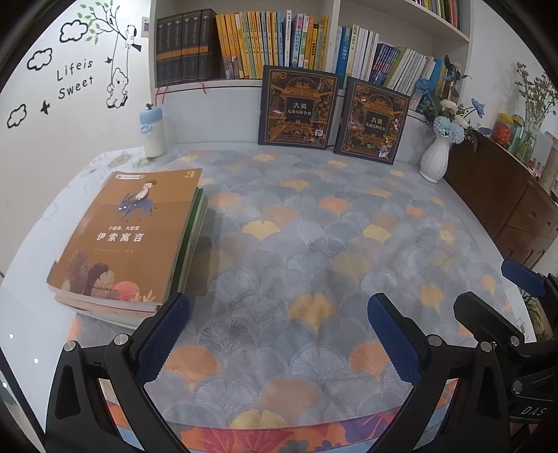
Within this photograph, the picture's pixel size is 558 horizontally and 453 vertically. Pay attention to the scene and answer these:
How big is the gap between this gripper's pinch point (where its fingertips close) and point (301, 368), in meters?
0.118

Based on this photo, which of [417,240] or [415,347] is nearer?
[415,347]

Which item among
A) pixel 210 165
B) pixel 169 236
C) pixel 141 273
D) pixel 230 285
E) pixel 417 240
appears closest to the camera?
pixel 141 273

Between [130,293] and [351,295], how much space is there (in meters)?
0.247

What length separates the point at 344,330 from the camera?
0.713 feet

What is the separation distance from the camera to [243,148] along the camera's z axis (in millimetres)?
555

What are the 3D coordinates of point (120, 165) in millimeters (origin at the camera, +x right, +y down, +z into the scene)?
(-452, -197, 478)

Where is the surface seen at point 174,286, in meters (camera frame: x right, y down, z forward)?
(-0.104, 0.055, 0.198)

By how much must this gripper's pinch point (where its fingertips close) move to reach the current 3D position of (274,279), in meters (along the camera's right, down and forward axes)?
(-0.003, 0.022, 0.130)

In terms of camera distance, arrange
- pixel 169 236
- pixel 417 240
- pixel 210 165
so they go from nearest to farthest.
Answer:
pixel 169 236 → pixel 417 240 → pixel 210 165

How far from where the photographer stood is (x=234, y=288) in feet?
0.805

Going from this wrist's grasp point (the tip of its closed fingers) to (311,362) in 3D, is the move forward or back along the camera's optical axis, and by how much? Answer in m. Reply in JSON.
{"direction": "forward", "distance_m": 0.059}

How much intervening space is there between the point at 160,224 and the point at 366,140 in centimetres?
57.5

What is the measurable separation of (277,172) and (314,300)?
0.304 metres

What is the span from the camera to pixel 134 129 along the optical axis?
1.757m

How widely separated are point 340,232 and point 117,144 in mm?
2227

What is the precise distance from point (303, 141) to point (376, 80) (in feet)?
1.110

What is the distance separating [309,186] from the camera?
0.422 m

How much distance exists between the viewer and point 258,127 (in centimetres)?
56.0

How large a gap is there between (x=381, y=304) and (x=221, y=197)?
33.1cm

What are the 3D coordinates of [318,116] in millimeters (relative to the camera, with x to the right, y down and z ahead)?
(116, -321, 520)

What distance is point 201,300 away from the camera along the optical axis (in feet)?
0.750

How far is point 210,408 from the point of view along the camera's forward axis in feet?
0.476

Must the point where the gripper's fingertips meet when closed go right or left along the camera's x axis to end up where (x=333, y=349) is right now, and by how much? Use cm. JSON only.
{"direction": "right", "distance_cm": 6.1}

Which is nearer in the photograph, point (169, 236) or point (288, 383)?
point (288, 383)

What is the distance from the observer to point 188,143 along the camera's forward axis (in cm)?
57.2

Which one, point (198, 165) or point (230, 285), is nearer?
point (230, 285)
